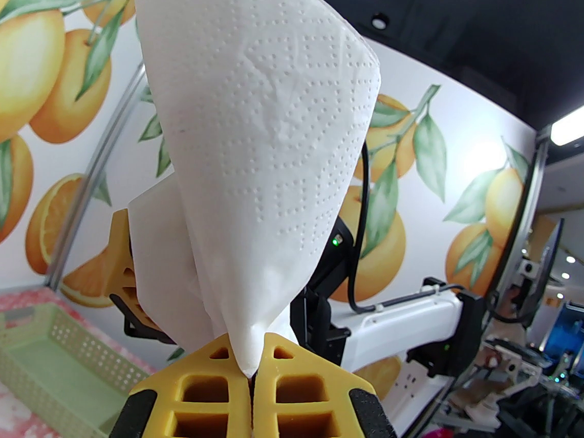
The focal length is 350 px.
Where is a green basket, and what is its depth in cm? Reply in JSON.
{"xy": [69, 378], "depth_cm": 46.8}
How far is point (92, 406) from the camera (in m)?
0.43
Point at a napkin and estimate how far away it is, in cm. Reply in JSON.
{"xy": [265, 86], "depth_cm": 5.9}
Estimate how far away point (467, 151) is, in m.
0.69
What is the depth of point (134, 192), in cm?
80.3
